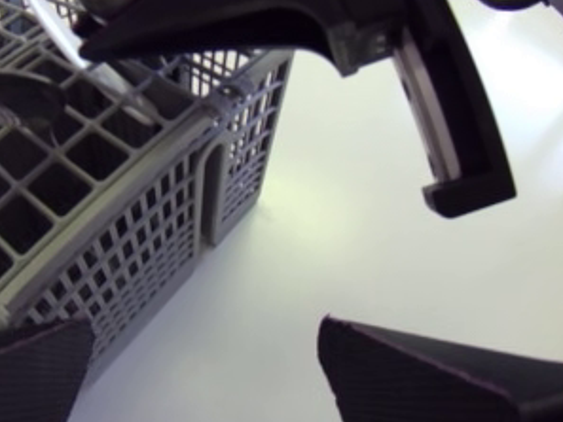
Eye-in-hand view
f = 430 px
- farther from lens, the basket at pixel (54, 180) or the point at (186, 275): point at (186, 275)
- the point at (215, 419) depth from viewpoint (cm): 18.6
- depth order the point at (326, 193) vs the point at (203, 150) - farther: point at (326, 193)
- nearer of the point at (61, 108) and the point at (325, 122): point at (61, 108)
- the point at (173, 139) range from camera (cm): 12.1
